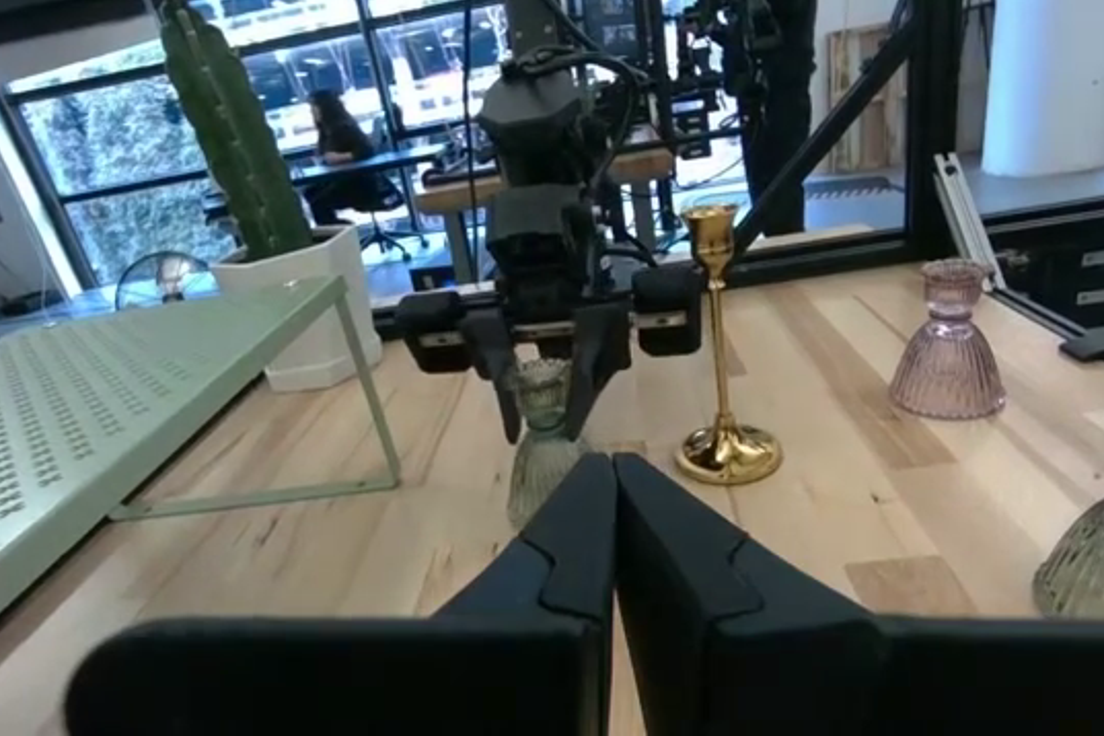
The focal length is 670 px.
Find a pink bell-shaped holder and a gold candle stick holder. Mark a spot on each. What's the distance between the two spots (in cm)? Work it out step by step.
Pink bell-shaped holder: at (948, 377), depth ≈ 43.3 cm
Gold candle stick holder: at (728, 455), depth ≈ 42.3 cm
Gap in the image plane ≈ 15.5 cm
Depth gap = 43.3 − 42.3 = 1.0 cm
Straight-line distance = √(gap in the image plane² + depth gap²) = √(15.5² + 1.0²) = 15.5 cm
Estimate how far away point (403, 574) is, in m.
0.391
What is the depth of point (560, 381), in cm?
39.0
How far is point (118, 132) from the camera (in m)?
4.438
